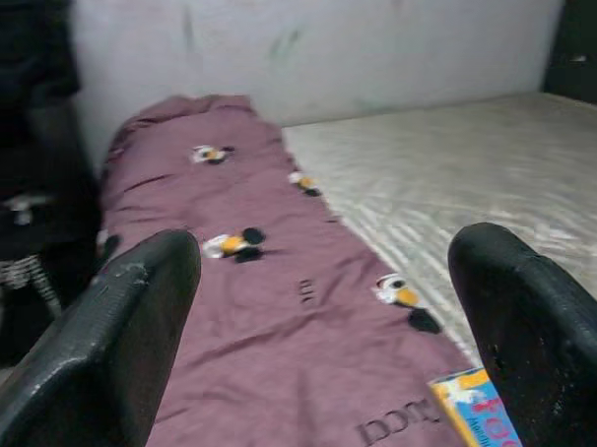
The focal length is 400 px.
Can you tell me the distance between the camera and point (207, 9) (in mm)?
1142

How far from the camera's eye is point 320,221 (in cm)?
78.4

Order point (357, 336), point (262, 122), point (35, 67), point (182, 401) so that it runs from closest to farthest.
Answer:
1. point (182, 401)
2. point (357, 336)
3. point (35, 67)
4. point (262, 122)

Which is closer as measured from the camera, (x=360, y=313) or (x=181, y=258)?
(x=181, y=258)

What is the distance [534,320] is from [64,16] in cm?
118.1

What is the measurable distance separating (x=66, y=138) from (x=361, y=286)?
33.47 inches

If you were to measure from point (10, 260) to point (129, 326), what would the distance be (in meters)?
1.04

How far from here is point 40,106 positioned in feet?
2.80

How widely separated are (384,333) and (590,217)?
588 millimetres

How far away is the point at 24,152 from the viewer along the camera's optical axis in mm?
875

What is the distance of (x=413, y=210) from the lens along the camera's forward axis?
0.85 metres

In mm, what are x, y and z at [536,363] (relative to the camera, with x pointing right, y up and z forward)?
(40, -24, 66)

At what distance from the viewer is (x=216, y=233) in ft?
2.49

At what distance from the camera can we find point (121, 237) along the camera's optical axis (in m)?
0.77

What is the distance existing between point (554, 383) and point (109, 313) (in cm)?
7.1

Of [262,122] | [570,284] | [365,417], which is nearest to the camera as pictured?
[570,284]

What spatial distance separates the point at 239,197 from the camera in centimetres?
87.1

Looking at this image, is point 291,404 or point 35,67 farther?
point 35,67

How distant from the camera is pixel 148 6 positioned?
1094mm

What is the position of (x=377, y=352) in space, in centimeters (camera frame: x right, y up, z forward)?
(9.8, -16.2, 49.6)

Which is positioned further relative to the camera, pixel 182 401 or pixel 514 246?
pixel 182 401

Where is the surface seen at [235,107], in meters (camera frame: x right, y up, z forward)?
(-0.190, 0.351, 1.212)

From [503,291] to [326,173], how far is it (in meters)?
0.95
